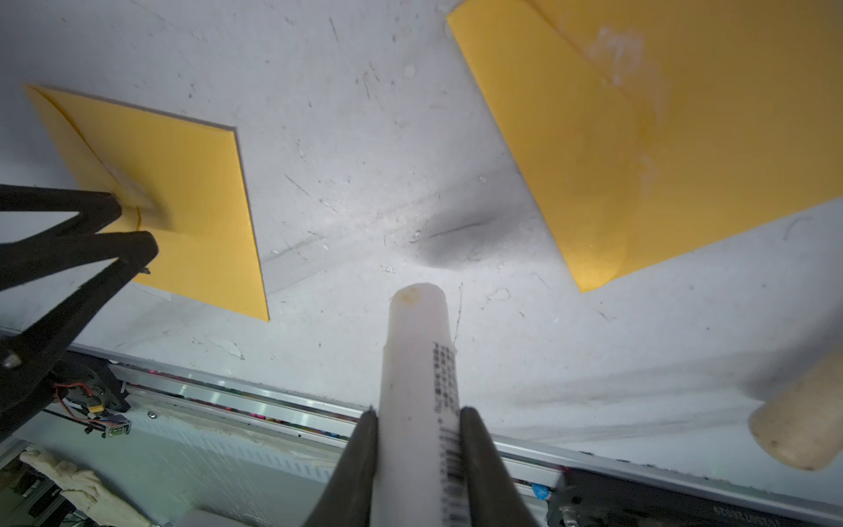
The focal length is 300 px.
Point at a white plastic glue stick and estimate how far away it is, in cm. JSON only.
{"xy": [419, 495], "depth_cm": 6.3}
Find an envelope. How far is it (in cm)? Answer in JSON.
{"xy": [665, 108], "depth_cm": 9.2}
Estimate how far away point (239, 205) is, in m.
0.148
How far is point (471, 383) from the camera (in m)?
0.178
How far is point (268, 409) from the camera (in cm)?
25.6
